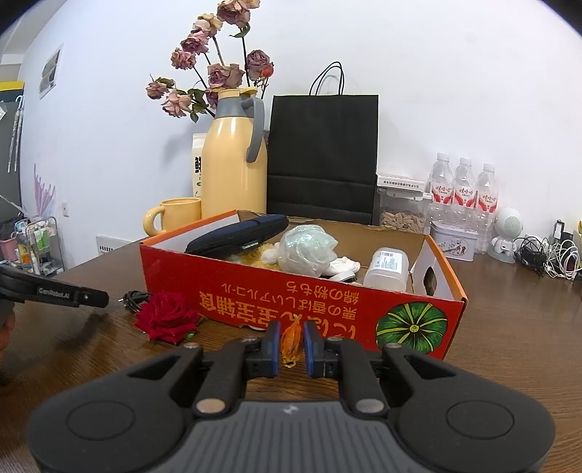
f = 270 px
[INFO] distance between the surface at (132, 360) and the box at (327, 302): 18 centimetres
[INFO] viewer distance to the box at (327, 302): 21 centimetres
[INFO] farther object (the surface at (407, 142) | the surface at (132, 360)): The surface at (407, 142)
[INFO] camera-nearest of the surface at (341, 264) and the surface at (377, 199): The surface at (341, 264)
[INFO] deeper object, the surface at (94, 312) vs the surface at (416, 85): The surface at (416, 85)
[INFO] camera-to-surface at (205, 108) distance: 57 centimetres
